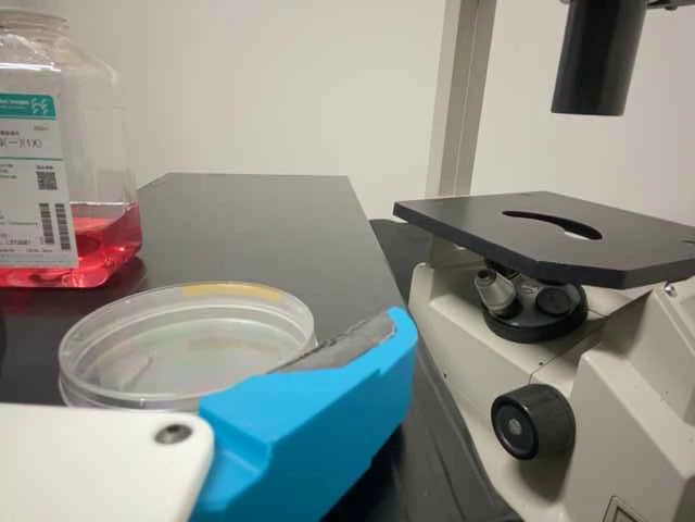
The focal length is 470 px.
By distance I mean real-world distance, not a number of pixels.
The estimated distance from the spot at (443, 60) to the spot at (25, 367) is 393 millimetres.
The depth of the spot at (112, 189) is 283 millimetres.
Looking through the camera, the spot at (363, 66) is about 1003 millimetres away.
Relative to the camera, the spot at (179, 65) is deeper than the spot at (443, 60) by 548 millimetres.
